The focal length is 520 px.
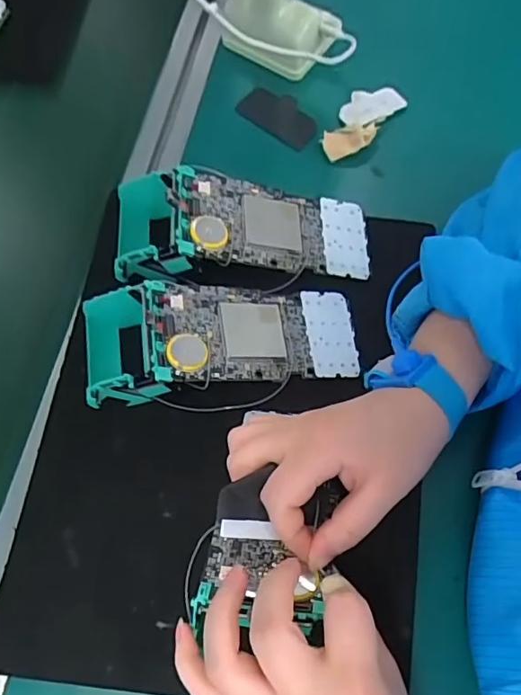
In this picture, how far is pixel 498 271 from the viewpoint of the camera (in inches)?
11.60

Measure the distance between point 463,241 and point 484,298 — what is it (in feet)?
0.12

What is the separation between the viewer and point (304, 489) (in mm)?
251

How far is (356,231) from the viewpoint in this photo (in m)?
0.42

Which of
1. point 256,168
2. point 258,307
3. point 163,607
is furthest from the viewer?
point 256,168

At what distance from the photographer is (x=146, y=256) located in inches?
14.77

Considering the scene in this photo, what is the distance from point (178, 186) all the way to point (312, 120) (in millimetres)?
155

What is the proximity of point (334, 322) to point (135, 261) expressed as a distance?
0.14 metres

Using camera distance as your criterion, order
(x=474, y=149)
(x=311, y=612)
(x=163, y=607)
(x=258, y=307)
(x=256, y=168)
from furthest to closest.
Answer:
(x=474, y=149) > (x=256, y=168) > (x=258, y=307) > (x=163, y=607) > (x=311, y=612)

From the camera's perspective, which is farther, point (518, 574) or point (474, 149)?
point (474, 149)

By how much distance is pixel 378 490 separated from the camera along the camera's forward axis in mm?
252

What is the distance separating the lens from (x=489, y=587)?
0.828 ft

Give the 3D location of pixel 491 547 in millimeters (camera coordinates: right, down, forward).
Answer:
(129, 111, 265)

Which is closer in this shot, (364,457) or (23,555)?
(364,457)

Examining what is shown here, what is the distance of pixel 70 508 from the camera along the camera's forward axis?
329 mm

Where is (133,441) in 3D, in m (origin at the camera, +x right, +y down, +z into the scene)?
(-0.083, 0.065, 0.350)

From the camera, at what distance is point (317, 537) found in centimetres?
25.4

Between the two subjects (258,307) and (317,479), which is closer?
(317,479)

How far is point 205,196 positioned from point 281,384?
14.0 centimetres

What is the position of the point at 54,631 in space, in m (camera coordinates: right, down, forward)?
(-0.121, 0.167, 0.287)

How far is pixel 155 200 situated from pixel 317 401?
0.614ft

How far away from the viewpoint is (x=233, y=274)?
14.86 inches

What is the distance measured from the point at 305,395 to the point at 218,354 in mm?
63
